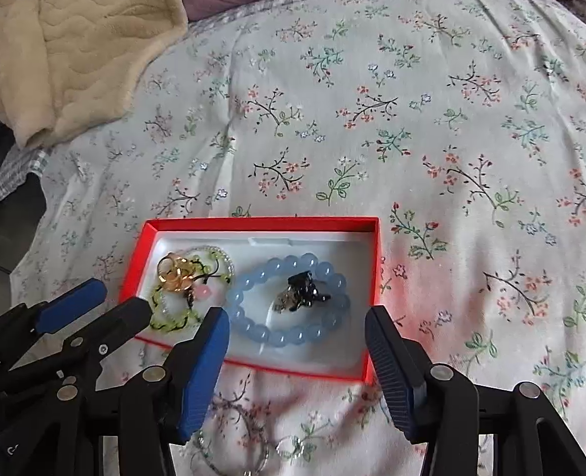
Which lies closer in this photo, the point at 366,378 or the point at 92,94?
the point at 366,378

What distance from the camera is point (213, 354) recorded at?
95mm

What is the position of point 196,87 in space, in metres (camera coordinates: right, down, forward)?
(-0.122, -0.189, 0.349)

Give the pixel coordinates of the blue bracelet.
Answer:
(246, 298)

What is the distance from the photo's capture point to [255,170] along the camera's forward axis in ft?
0.943

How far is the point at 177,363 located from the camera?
0.267 feet

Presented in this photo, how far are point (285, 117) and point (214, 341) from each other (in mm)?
258

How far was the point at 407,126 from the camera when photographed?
0.254m

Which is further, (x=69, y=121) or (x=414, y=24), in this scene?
(x=69, y=121)

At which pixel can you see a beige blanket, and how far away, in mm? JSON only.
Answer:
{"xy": [84, 14], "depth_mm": 464}

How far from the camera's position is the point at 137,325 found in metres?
0.149

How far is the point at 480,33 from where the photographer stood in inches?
9.50

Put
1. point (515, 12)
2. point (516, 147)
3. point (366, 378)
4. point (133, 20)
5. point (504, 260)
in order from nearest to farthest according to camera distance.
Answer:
point (366, 378)
point (504, 260)
point (516, 147)
point (515, 12)
point (133, 20)

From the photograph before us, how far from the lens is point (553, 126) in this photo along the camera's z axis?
19.9 centimetres

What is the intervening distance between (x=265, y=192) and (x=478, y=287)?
0.190 m

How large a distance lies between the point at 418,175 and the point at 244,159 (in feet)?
0.540

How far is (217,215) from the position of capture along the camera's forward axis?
0.924ft

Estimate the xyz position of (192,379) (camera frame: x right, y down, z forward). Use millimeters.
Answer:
(-27, 38, 75)

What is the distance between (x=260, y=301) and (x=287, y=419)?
0.277 ft
